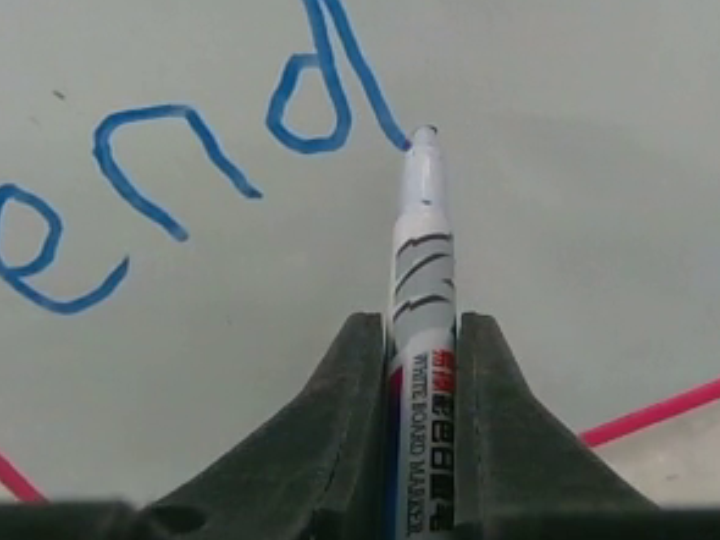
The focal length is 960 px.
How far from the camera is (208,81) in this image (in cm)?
21.3

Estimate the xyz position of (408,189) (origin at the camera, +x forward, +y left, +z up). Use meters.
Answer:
(0.163, -0.009, 0.014)

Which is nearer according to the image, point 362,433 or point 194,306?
point 362,433

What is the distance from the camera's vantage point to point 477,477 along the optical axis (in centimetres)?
8.9

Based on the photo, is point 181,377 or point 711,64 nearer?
point 711,64

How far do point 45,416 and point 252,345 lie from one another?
0.200 ft

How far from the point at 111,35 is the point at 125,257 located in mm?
56

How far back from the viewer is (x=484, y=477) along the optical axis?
0.288ft

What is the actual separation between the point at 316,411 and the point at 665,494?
19.4 centimetres

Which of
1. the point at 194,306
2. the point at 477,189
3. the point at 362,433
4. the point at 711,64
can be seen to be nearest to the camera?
the point at 362,433

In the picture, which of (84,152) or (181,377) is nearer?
(84,152)

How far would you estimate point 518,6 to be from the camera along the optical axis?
19.9 centimetres

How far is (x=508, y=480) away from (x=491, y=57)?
0.448ft

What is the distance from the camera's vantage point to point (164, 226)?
23.4 cm

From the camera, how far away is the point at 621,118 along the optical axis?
211 millimetres

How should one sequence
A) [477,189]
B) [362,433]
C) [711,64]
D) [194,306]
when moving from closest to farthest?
[362,433], [711,64], [477,189], [194,306]

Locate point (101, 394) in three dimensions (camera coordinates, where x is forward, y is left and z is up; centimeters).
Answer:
(26.1, 6.7, -3.2)

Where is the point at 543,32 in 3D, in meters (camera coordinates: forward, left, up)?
(0.202, -0.039, 0.051)

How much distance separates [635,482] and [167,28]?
0.590 ft

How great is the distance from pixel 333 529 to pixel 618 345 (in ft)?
0.581

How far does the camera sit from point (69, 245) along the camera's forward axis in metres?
0.238

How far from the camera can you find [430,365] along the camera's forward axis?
0.130m

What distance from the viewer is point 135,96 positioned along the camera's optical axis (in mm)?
216
